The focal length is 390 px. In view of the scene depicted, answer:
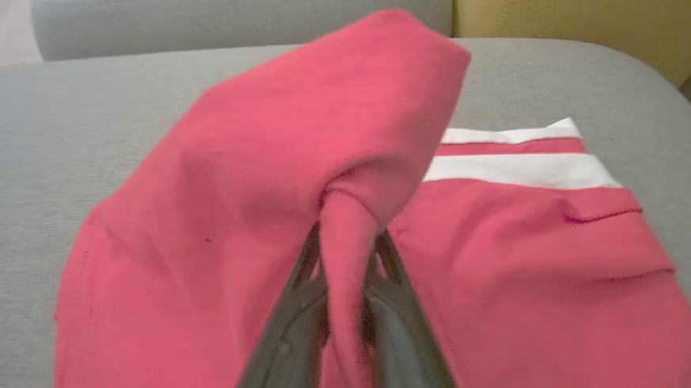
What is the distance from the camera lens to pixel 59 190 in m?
0.252

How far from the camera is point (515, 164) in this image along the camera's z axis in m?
0.222

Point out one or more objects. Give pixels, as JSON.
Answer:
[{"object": "red cloth", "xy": [279, 199]}]

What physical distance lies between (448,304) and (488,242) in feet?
0.120

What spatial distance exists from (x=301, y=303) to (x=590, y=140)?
0.289 m

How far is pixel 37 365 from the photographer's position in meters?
0.193

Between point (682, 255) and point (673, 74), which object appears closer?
point (682, 255)

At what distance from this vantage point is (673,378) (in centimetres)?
16.7

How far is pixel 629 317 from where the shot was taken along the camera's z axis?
18.2 centimetres

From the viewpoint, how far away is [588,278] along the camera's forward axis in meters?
0.184

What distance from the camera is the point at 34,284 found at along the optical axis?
21.6cm

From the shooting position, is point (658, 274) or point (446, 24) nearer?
point (658, 274)

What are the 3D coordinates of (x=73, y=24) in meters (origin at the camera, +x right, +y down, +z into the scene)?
(-0.341, -0.213, 0.481)

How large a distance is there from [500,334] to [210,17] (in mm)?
475

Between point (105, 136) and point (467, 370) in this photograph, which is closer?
point (467, 370)

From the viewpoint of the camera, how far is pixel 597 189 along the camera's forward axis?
21.9 cm

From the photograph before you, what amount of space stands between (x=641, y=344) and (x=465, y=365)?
0.285 ft

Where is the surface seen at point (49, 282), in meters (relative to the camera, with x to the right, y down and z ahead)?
(-0.167, 0.050, 0.216)
